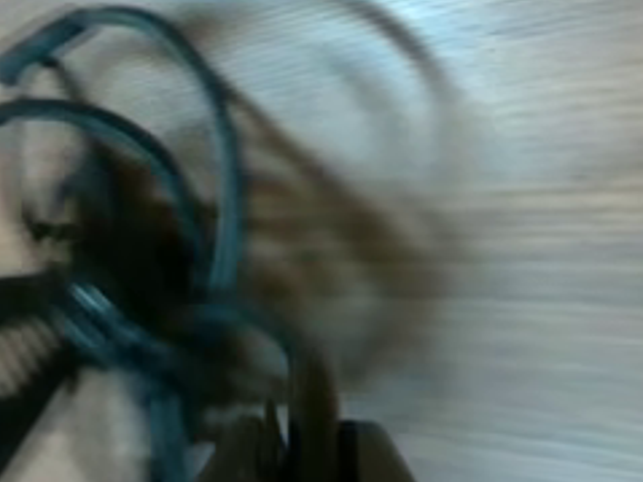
Of the two, point <283, 477> and point <622, 284>, which one is farther back?
point <622, 284>
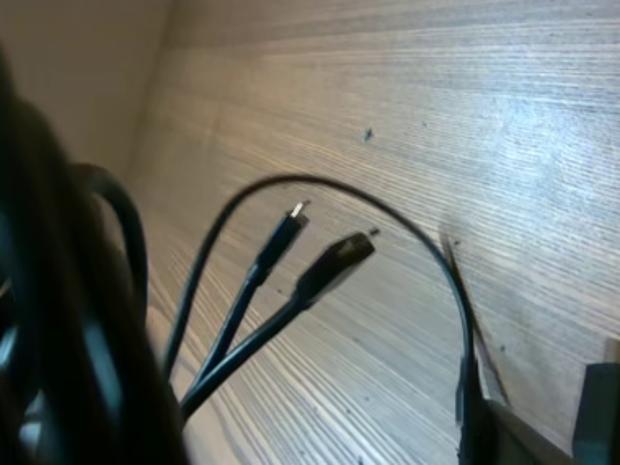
Of the two, point <503, 38> and point <384, 132>, which one is farther back?
point <384, 132>
